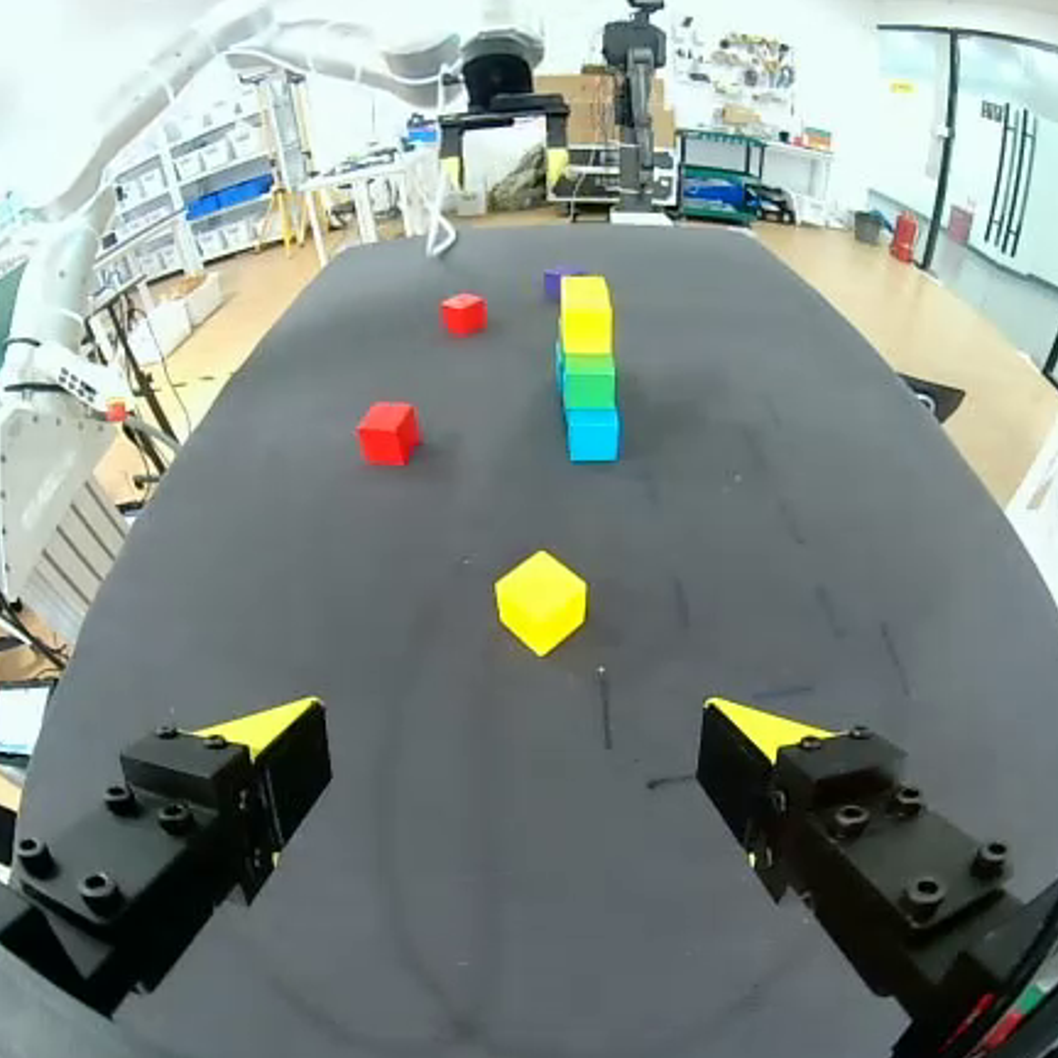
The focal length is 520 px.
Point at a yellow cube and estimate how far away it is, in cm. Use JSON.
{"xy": [542, 598], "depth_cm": 22.4}
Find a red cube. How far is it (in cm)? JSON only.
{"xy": [388, 432], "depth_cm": 32.0}
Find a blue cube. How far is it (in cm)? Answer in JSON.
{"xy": [591, 427], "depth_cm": 31.4}
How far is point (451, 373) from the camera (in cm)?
41.7
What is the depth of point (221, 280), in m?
3.263
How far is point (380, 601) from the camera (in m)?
0.265
